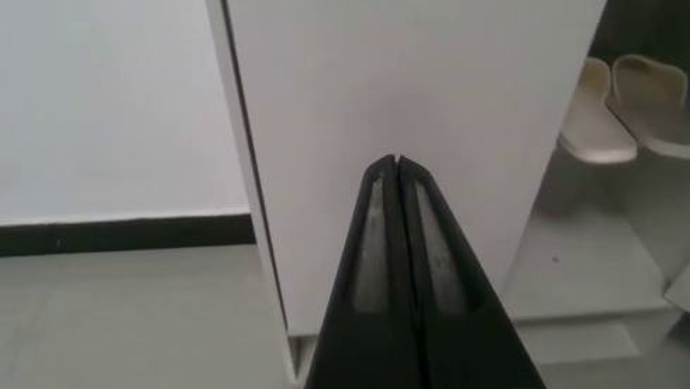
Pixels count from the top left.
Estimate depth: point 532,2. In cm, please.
I'd estimate 27.6 cm.
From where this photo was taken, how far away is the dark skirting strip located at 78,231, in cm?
Roughly 74.6 cm from the viewpoint.
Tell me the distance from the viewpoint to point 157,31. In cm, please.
Depth: 54.5 cm.
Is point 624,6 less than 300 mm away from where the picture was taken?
No.
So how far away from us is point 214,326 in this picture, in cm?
I'd say 68.7 cm.
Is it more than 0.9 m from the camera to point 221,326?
No.
